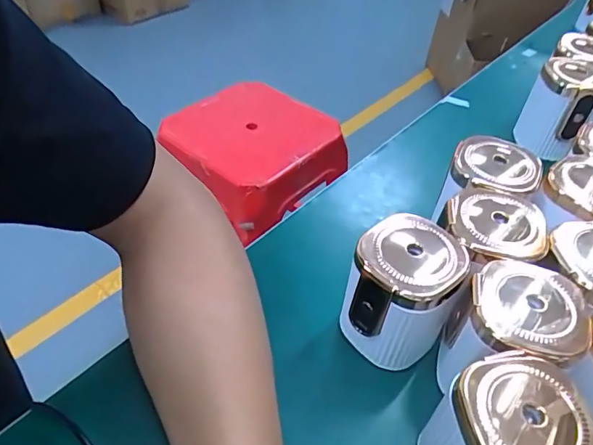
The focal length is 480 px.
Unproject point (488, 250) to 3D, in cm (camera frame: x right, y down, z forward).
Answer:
(10.5, 1.6, 26.4)

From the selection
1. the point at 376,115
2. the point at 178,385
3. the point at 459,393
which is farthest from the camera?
the point at 376,115

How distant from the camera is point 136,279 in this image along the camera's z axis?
0.265 meters

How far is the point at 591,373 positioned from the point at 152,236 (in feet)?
0.754

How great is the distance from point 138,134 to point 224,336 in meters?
0.128

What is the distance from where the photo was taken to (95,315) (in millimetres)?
1163

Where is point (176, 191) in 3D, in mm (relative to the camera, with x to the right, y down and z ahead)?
(-70, -18, 282)

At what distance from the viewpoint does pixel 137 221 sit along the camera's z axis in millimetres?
264

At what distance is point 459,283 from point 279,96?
0.810 meters

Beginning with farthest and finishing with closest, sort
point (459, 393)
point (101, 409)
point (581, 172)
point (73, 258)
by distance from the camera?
point (73, 258)
point (581, 172)
point (101, 409)
point (459, 393)

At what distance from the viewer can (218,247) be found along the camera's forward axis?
0.890ft

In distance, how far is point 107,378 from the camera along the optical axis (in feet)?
0.898

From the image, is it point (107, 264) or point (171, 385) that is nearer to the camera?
point (171, 385)

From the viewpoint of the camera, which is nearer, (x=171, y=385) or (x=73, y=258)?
(x=171, y=385)

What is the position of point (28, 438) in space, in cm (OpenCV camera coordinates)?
(-13.4, 10.8, 24.0)

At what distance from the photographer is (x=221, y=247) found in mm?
272

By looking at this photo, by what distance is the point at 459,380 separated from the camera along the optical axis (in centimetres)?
21.0

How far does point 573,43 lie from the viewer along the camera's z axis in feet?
1.530

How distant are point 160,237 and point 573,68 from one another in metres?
0.401

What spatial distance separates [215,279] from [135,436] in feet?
0.299

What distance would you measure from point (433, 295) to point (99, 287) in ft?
3.568

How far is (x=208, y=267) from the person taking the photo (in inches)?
10.21
